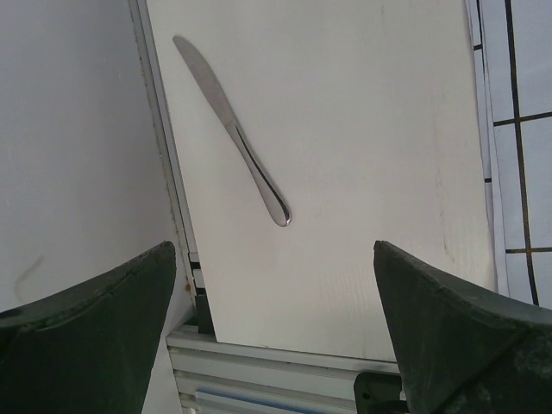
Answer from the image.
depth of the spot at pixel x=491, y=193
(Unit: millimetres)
215
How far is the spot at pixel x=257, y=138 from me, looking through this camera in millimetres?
281
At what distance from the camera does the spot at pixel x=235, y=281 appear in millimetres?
322
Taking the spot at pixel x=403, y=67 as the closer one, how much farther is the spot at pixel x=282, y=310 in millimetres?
82
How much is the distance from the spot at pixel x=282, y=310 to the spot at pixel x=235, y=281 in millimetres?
53
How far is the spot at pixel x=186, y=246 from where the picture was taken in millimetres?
401
